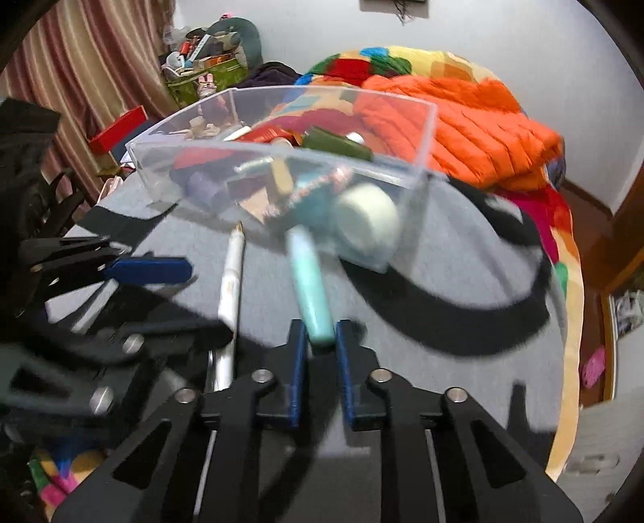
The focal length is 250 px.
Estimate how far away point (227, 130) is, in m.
0.28
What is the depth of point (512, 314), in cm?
12.6
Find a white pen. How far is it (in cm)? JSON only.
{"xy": [231, 278], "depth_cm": 14.8}
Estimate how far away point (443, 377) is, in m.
0.11
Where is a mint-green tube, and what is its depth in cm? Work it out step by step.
Pixel: (309, 282)
Edges: (294, 290), (323, 283)
Apparent span = √((323 − 294)² + (290 − 283)²) = 30 px
Physical span ≈ 1.6 cm
Depth = focal length × physical span / apparent span = 250 × 1.6 / 30 = 13.3 cm
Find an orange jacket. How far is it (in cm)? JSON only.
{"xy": [475, 120], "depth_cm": 33.3}
